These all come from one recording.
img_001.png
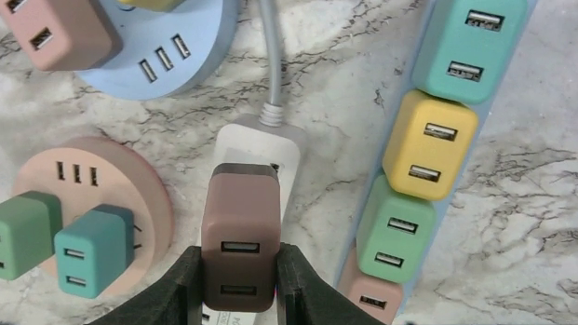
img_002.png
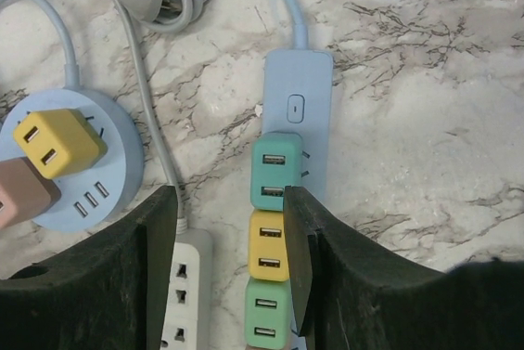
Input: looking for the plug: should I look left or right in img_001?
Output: right
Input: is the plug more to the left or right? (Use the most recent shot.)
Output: left
